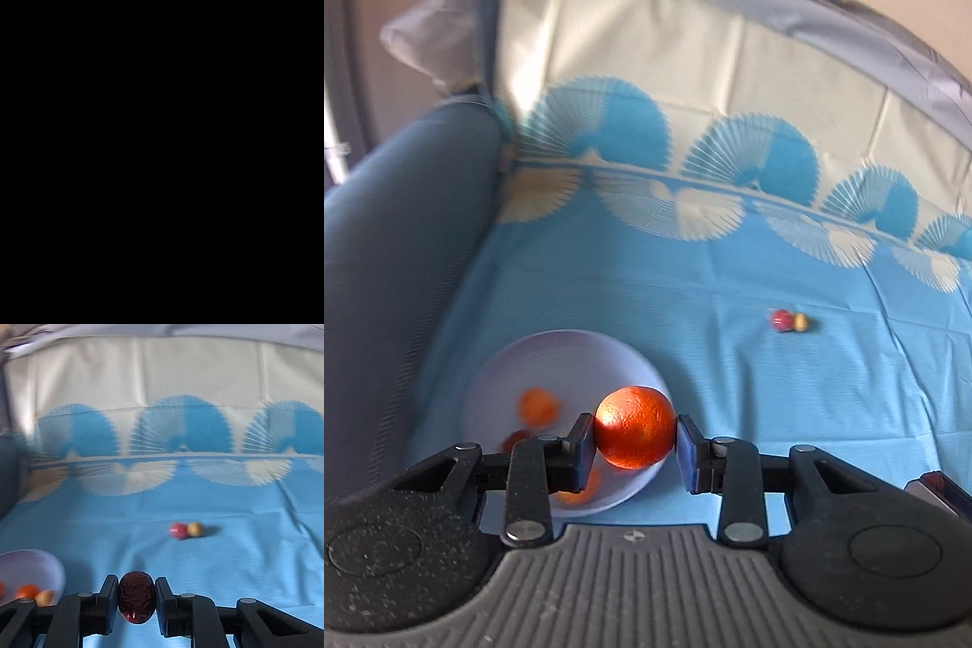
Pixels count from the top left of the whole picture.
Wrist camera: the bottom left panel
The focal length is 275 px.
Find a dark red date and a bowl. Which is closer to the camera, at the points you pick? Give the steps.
Dark red date: pixel (136, 597), depth ≈ 12.6 cm
Bowl: pixel (18, 563), depth ≈ 44.6 cm
Compare the depths: 12.6 < 44.6
Closer to the camera: dark red date
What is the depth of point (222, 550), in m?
0.416
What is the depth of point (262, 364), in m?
0.565
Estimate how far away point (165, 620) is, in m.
0.096
